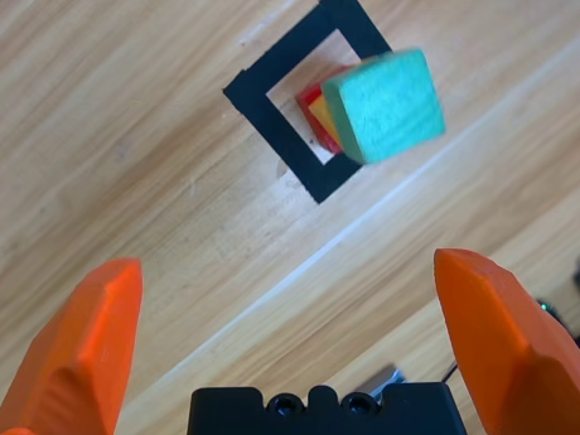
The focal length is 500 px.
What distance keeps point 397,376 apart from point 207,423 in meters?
0.347

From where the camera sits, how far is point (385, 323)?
390 millimetres

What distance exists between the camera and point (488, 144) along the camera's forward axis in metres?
0.362

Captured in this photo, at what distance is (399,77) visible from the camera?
0.223 meters

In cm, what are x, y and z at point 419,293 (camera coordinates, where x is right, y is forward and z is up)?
(9.9, 38.7, -5.9)

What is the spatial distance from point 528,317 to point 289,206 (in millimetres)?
259

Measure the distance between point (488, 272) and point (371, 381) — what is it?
307 mm

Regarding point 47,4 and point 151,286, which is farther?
point 151,286

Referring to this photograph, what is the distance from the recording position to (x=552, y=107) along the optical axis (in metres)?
0.361

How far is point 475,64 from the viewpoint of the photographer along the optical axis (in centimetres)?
34.7

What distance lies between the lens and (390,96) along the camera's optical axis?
8.86 inches

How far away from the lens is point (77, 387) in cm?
9.1

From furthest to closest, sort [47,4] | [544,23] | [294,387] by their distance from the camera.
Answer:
[294,387] > [544,23] > [47,4]

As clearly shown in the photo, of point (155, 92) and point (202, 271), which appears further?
point (202, 271)

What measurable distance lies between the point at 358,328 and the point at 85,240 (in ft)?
0.709

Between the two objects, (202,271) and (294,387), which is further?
(294,387)

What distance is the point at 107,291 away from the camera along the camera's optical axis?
107 mm

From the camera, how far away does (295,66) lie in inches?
13.09

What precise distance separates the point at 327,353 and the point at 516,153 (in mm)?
204

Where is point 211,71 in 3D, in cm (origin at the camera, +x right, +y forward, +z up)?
(-5.2, 32.7, 9.5)

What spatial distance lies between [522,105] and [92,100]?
0.293 m

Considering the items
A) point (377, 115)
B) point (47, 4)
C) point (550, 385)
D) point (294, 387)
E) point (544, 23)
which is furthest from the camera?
point (294, 387)

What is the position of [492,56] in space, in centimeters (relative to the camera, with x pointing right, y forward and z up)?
(13.5, 34.7, 10.8)
